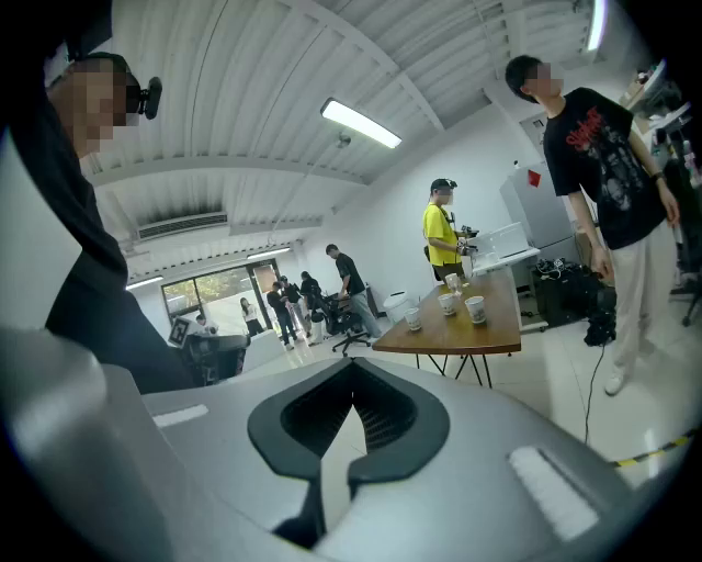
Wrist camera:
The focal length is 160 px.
**Say how far the spot at (316, 214) is from the spot at (360, 242).
A. 436 cm B. 146 cm C. 211 cm D. 303 cm**
B

**What distance separates the spot at (201, 271) from the spot at (253, 177)?
A. 344 cm B. 172 cm**
A

**Can you tell how far the spot at (488, 211) is from the camera?
A. 42 cm B. 111 cm C. 68 cm D. 181 cm**
D

